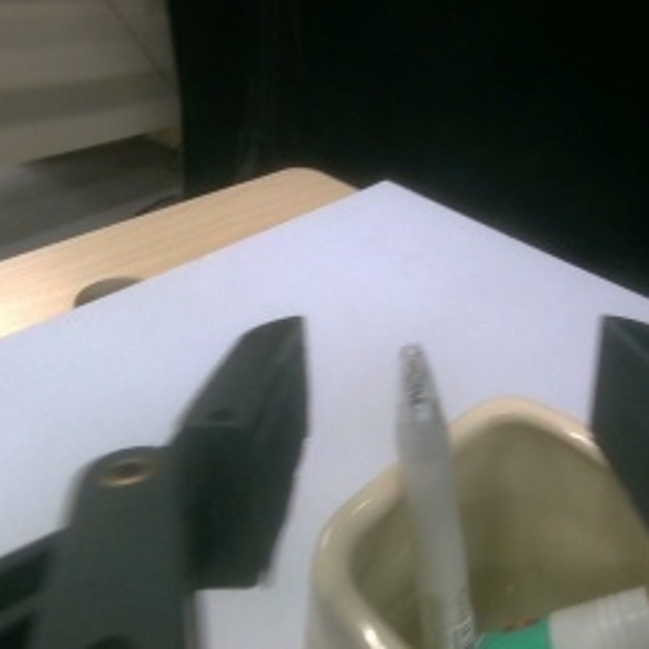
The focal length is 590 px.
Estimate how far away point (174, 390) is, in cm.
28.6
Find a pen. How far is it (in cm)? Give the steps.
Pixel: (425, 439)
Edge pixels: (407, 501), (456, 495)
Span in the image = √((456 − 407)² + (501 − 495)²) = 49 px
Actual span ≈ 1.0 cm
Distance = focal length × actual span ÷ span in the image = 590 × 1.0 ÷ 49 = 12.0 cm
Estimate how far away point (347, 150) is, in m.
1.205
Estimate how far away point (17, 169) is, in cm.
174.5
